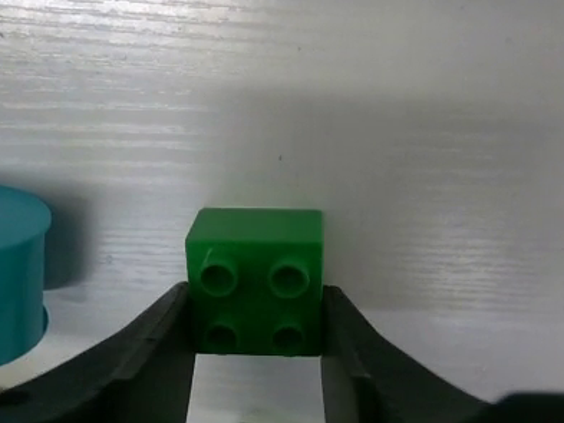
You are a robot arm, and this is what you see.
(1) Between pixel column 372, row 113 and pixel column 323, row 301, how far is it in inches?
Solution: 1.8
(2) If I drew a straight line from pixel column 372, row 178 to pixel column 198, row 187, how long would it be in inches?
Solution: 1.7
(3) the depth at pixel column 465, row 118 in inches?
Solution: 5.2
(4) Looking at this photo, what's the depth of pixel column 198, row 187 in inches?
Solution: 5.6
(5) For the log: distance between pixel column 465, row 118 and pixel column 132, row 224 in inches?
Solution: 3.4
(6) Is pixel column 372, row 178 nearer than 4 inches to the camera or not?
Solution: No
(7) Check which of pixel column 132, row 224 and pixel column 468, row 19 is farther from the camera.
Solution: pixel column 132, row 224
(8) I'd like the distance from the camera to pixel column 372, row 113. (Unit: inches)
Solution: 5.2
